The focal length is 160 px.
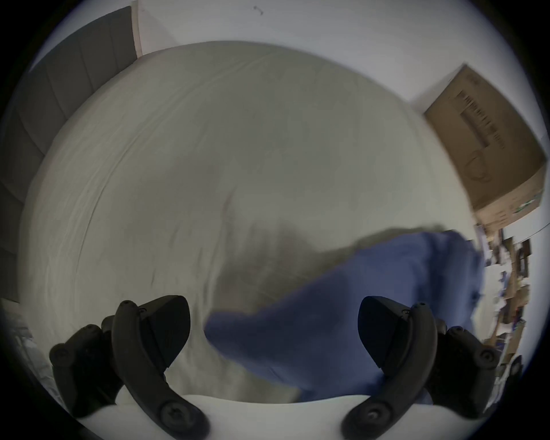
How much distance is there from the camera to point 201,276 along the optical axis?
105 millimetres

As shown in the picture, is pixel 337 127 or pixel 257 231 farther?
pixel 337 127

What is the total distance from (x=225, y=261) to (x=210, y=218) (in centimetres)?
3.6

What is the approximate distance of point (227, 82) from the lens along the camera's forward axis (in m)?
0.193

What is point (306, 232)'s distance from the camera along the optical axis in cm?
13.1

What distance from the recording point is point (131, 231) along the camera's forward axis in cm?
10.4

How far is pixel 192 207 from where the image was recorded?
121 mm

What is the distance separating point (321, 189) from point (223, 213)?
0.300 ft

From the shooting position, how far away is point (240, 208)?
0.421 ft

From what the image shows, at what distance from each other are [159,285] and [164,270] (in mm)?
13

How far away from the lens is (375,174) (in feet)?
0.574

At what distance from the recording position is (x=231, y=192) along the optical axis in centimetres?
13.1

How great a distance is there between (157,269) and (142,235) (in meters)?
0.032

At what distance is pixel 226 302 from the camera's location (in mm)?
103

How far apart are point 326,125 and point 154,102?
26.0cm

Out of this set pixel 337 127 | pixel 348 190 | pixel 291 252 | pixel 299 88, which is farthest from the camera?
pixel 299 88

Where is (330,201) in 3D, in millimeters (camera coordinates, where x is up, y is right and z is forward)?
(18, 52, 146)

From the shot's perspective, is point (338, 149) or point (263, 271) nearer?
point (263, 271)

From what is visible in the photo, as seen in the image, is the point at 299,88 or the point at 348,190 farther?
the point at 299,88

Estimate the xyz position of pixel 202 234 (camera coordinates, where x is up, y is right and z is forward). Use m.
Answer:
(-0.011, -0.056, 0.115)

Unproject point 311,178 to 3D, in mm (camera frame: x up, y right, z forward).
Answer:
(40, 35, 151)

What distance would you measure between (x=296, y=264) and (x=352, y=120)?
24.1cm

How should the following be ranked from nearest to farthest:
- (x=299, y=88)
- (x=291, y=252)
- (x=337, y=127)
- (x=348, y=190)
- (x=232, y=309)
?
(x=232, y=309), (x=291, y=252), (x=348, y=190), (x=337, y=127), (x=299, y=88)
